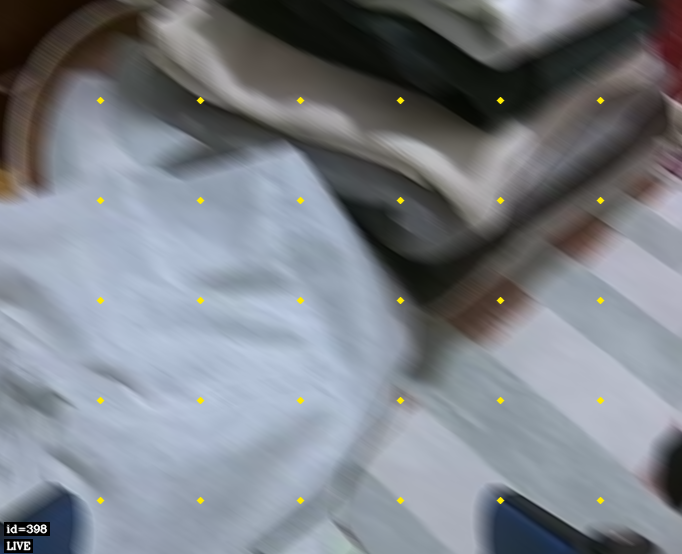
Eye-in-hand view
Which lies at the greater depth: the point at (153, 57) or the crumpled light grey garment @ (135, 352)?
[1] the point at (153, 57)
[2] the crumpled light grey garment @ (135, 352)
[1] the point at (153, 57)
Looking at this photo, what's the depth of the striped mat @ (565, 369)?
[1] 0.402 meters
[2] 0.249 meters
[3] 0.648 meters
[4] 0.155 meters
[1] 0.402 meters
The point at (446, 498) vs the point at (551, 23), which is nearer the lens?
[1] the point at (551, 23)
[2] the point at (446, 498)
[1] the point at (551, 23)
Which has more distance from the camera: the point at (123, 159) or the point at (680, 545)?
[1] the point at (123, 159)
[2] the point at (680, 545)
[1] the point at (123, 159)
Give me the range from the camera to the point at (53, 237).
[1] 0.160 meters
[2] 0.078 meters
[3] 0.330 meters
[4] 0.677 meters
[3] 0.330 meters
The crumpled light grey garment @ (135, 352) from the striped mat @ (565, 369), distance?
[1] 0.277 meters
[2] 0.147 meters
[1] 0.277 meters
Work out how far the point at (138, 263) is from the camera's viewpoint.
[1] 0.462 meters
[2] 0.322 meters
[2] 0.322 meters
